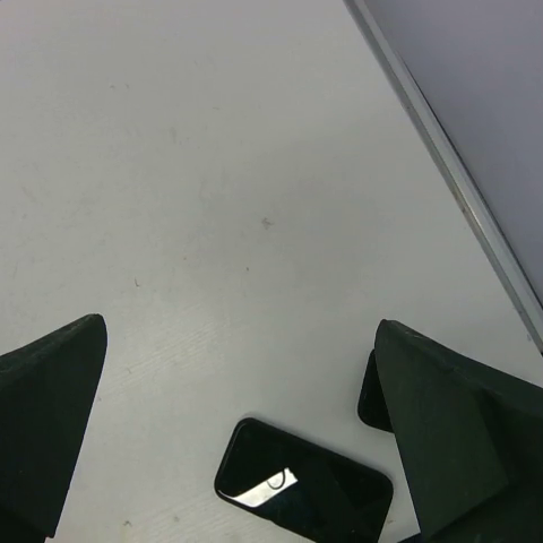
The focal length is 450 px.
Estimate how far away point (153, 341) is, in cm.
43.6
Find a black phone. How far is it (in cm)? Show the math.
Position in the image: (315, 492)
Endpoints: (224, 454), (384, 522)
Size in the image = √((384 - 224)² + (522 - 454)²) = 174 px
Physical size ≈ 15.2 cm
Distance from the camera = focal length · physical size / size in the image = 450 · 15.2 / 174 = 39.3 cm
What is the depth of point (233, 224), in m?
0.45
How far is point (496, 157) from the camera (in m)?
0.43
